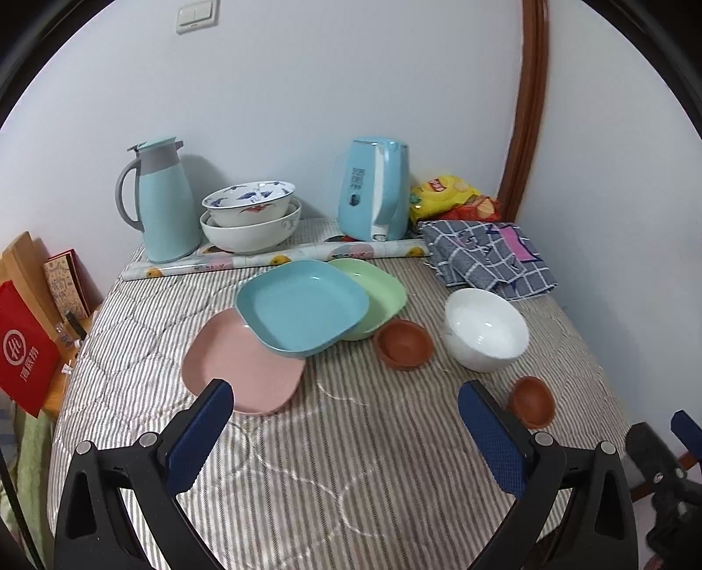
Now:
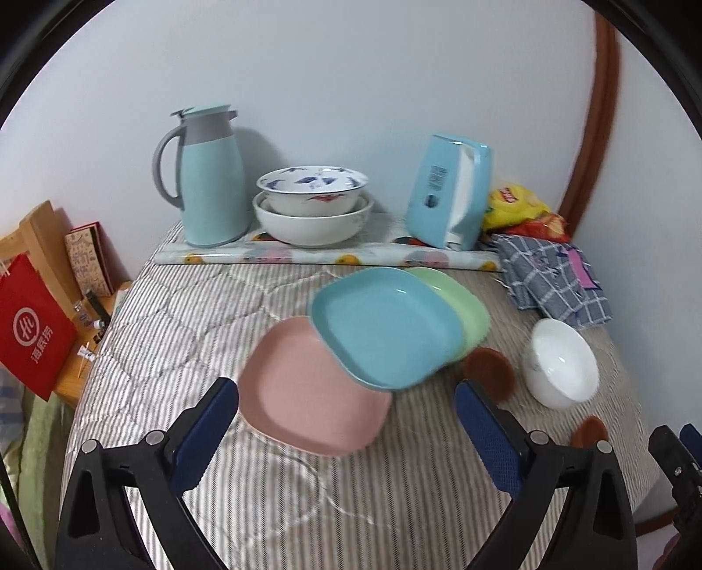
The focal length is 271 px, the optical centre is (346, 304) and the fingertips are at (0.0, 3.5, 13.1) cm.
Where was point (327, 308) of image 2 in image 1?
[251, 297]
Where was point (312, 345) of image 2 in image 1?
[242, 330]
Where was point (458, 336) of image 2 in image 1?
[366, 308]
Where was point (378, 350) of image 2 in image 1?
[295, 327]
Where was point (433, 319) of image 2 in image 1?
[346, 297]
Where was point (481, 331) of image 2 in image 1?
[399, 306]
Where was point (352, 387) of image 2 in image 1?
[272, 358]
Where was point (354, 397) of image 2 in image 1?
[274, 366]
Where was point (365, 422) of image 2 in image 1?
[283, 385]
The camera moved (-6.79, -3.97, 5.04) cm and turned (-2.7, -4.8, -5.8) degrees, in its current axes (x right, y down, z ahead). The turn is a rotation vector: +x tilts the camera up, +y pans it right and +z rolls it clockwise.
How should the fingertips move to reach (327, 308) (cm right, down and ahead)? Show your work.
In image 1: (251, 297)
Lens distortion: too large to triangulate
Estimated depth ≈ 28.7 cm
Right of the camera = (x - centre x) · depth / focal length = (327 - 346) · 28.7 / 271 = -2.0 cm
Down from the camera = (y - centre y) · depth / focal length = (308 - 304) · 28.7 / 271 = 0.4 cm
Offset = (right, down, depth) - fingertips = (-2.0, 0.4, 28.7) - (0.0, 3.5, 13.1) = (-2.0, -3.1, 15.6) cm
If I closed now, would that point be between the fingertips? no
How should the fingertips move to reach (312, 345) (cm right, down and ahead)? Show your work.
In image 1: (242, 330)
Lens distortion: too large to triangulate
Estimated depth ≈ 29.3 cm
Right of the camera = (x - centre x) · depth / focal length = (312 - 346) · 29.3 / 271 = -3.7 cm
Down from the camera = (y - centre y) · depth / focal length = (345 - 304) · 29.3 / 271 = 4.4 cm
Offset = (right, down, depth) - fingertips = (-3.7, 4.4, 29.3) - (0.0, 3.5, 13.1) = (-3.7, 0.9, 16.2) cm
If I closed now, would that point be between the fingertips? no
